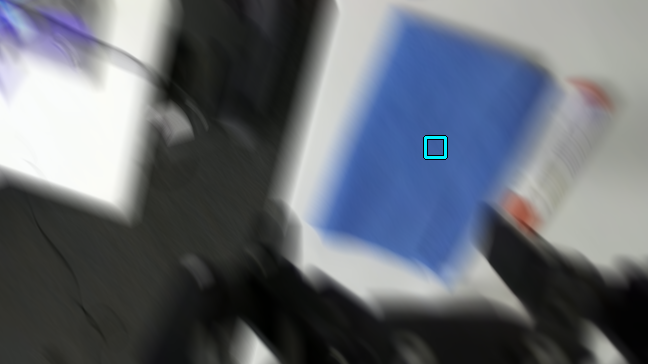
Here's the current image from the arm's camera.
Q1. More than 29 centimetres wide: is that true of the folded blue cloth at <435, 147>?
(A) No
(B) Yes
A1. (A)

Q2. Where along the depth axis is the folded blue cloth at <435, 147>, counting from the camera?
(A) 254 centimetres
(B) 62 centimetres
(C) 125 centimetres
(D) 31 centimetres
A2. (D)

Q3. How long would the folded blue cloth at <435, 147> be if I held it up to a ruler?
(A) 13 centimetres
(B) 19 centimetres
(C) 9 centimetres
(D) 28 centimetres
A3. (B)

